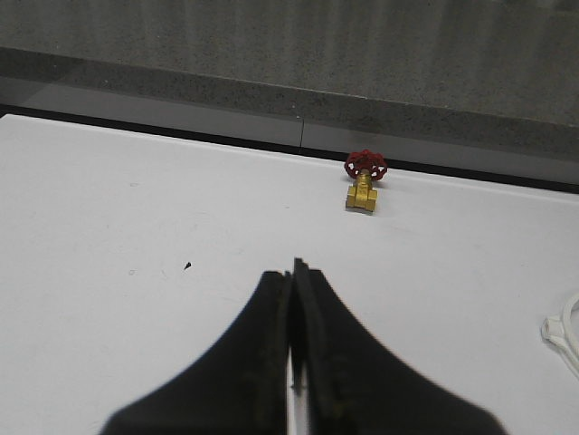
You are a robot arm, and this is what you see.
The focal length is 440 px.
Q: Distance from camera to pixel x=266, y=343: does it exceed 0.04 m? Yes or no?
A: yes
Q: How much distance separates the camera from pixel x=201, y=141? Reply in plain English.
A: Pixel x=201, y=141 appears at a camera distance of 0.617 m.
Q: closer one? pixel x=521, y=361 / pixel x=371, y=191
Reply in plain English.
A: Comparing pixel x=521, y=361 with pixel x=371, y=191, the nearer to the camera is pixel x=521, y=361.
Q: Is pixel x=346, y=125 nearer to the camera than pixel x=163, y=388, or the other way round? Reply in plain English.
A: Of pixel x=163, y=388 and pixel x=346, y=125, nearest the camera position is pixel x=163, y=388.
Q: camera to pixel x=327, y=355 distance pls
Reply in plain English.
A: In camera coordinates, pixel x=327, y=355 has a depth of 0.077 m.
Q: Distance, pixel x=201, y=141 to pixel x=327, y=355? Reply in plain English.
A: The actual distance between pixel x=201, y=141 and pixel x=327, y=355 is close to 0.565 m.
Q: Determine the distance from pixel x=163, y=388 to pixel x=371, y=191. Reply in plain English.
A: The distance separating pixel x=163, y=388 and pixel x=371, y=191 is roughly 0.465 m.
